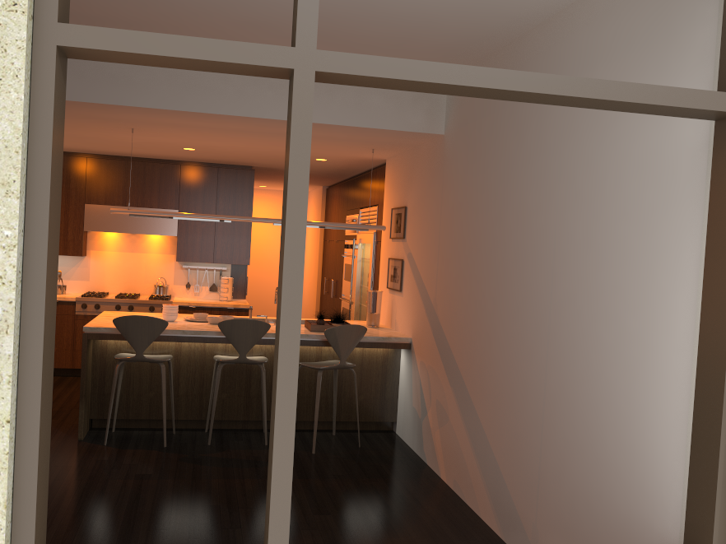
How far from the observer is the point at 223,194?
8851 mm

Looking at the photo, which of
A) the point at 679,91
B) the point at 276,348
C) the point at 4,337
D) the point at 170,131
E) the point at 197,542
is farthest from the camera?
the point at 170,131

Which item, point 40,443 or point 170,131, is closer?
point 40,443

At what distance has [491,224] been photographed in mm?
4719

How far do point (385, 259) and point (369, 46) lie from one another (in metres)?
2.88

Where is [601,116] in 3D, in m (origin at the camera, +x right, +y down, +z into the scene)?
(1.13, -0.74, 3.49)

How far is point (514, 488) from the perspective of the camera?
4.21 m

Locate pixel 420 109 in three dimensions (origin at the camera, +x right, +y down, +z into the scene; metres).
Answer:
(0.44, -1.26, 5.70)

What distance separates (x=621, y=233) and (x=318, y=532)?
7.86 ft

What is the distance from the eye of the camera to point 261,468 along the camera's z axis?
5.36 m

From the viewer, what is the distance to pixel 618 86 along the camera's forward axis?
2373 mm

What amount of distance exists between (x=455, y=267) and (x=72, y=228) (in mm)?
5184

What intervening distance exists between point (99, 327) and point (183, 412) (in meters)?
1.06

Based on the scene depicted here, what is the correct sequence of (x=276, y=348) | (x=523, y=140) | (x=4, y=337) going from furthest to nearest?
(x=523, y=140) > (x=276, y=348) > (x=4, y=337)

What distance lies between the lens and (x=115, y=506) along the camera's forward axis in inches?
174

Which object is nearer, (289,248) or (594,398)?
(289,248)

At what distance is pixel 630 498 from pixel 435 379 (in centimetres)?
260

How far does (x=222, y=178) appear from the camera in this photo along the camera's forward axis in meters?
8.84

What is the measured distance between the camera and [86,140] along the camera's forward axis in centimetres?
731

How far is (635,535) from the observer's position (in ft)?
10.0

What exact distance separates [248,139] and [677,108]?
4719mm

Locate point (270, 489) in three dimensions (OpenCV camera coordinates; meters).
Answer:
(-0.28, 0.67, 2.23)

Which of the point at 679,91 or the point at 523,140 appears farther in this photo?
the point at 523,140
